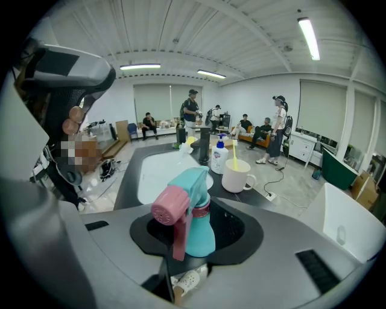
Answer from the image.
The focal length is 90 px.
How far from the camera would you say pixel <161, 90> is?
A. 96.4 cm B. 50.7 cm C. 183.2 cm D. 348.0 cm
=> D. 348.0 cm
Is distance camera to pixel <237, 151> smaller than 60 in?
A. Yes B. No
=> B. No
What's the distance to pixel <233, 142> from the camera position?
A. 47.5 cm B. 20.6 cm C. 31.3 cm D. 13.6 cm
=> C. 31.3 cm
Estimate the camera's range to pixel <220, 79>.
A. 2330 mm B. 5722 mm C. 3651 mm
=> C. 3651 mm
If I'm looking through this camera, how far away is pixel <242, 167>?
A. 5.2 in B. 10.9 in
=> B. 10.9 in
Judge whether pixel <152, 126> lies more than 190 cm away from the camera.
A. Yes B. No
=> A. Yes
